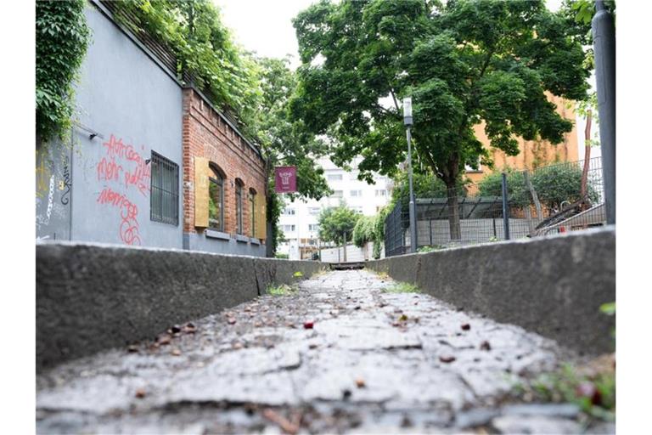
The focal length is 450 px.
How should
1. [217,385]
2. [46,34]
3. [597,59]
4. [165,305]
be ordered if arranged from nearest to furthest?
[217,385] → [165,305] → [597,59] → [46,34]

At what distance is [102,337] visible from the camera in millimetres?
2014

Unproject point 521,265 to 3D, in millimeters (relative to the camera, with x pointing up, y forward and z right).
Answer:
(-238, 2221, 971)

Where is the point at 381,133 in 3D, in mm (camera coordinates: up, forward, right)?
(3134, 16781, 2084)

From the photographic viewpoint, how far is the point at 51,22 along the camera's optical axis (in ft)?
17.0

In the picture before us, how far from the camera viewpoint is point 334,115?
608 inches

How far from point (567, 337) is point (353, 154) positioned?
16.6 meters

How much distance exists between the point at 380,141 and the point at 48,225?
42.8ft

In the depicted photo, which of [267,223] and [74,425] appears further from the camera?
[267,223]

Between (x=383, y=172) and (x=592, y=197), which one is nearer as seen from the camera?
(x=592, y=197)

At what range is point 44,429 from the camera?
136 cm

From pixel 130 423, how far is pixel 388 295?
3.92 metres

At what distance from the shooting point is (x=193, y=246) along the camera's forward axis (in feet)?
30.9

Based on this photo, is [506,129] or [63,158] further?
[506,129]

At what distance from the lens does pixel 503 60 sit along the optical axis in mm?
14602

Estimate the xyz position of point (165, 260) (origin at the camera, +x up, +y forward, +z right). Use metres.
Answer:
(-0.25, 2.62, -0.94)

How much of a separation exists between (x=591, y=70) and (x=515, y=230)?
7.44 meters

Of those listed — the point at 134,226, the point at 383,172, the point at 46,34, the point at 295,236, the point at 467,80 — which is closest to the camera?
the point at 46,34

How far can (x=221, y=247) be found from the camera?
11344 millimetres

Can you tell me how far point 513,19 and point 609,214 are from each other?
13.6 metres

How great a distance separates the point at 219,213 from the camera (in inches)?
464

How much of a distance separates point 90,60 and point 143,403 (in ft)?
19.9

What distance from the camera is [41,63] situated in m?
5.16
